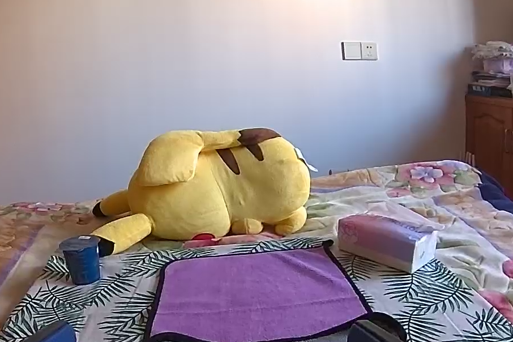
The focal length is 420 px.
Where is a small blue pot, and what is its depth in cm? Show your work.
Pixel: (81, 260)
Edges: (79, 236), (80, 284)
Apparent size = √((80 - 79)² + (284 - 236)²) = 48 px
Actual size ≈ 7.9 cm
Depth = focal length × actual size / apparent size = 420 × 7.9 / 48 = 69.1 cm
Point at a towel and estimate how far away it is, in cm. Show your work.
Pixel: (256, 310)
Edges: (146, 326), (365, 300)
Apparent size = √((365 - 146)² + (326 - 300)²) = 221 px
Actual size ≈ 29.3 cm
Depth = focal length × actual size / apparent size = 420 × 29.3 / 221 = 55.7 cm
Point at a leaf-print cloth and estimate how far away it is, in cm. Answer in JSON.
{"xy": [108, 299], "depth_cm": 61.4}
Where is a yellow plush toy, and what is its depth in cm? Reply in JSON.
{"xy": [216, 186], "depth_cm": 86.3}
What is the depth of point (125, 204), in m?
0.99
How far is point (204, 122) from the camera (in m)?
1.84
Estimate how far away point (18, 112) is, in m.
1.79
